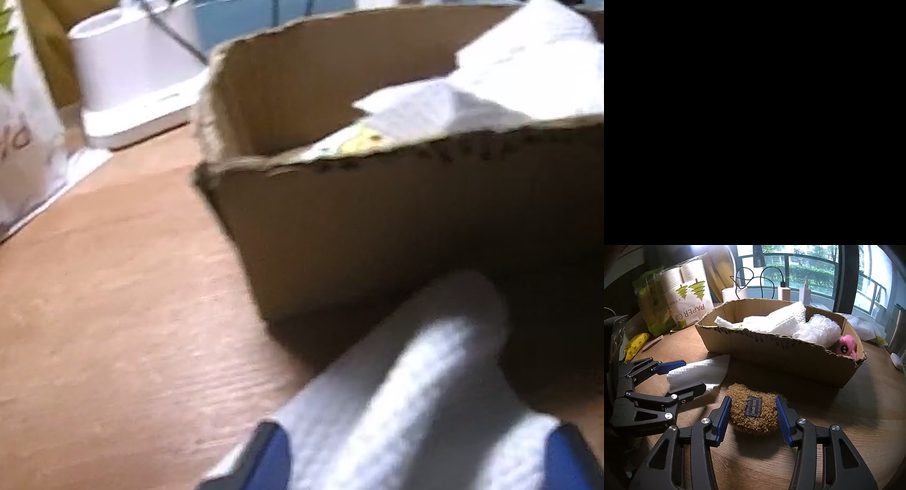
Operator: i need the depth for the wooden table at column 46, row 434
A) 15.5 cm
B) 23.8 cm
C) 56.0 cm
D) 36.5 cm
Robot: A
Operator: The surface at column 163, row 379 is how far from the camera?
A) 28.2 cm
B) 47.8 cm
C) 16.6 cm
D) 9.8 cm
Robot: C
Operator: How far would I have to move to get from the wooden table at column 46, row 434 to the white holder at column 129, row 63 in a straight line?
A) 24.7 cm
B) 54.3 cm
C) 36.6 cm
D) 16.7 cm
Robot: A
